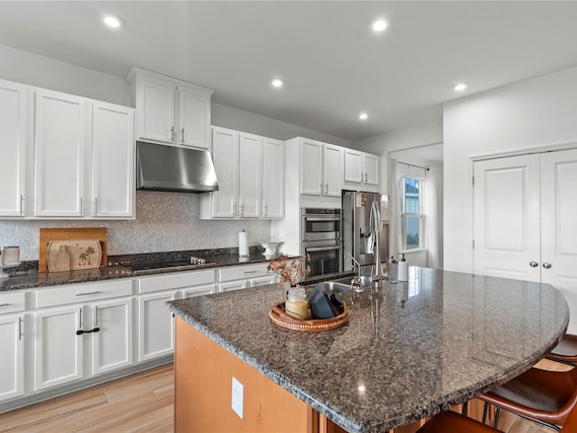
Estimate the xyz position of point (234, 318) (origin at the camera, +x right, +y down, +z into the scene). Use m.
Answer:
(-0.23, 0.44, 1.35)

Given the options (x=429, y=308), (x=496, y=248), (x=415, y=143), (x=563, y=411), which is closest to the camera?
(x=563, y=411)

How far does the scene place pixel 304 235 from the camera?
3878 millimetres

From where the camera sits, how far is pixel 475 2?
1984 mm

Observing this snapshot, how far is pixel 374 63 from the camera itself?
2.78 m

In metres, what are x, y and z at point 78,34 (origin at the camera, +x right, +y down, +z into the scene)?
(-1.60, -1.39, 2.42)

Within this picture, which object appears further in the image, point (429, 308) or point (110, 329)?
point (110, 329)

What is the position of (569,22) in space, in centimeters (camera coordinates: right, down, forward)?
(204, -140, 217)

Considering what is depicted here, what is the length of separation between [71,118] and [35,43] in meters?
0.64

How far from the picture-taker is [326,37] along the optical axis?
239cm

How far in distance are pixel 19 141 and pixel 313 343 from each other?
8.91ft

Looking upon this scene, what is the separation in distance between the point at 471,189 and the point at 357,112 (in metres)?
1.69

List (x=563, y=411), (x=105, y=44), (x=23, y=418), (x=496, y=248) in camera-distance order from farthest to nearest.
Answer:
(x=496, y=248), (x=105, y=44), (x=23, y=418), (x=563, y=411)

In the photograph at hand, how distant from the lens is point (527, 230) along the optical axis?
10.2 ft

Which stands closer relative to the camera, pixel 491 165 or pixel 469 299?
pixel 469 299

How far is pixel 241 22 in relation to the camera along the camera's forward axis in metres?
2.25

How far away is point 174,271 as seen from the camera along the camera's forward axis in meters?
2.83

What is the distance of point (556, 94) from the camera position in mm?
2907

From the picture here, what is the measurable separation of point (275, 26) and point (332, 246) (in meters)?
2.70

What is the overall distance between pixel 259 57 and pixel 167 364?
9.55 feet

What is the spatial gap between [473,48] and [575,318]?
2.65 m

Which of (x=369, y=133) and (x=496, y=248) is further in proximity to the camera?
(x=369, y=133)

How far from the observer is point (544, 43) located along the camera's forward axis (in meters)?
2.42
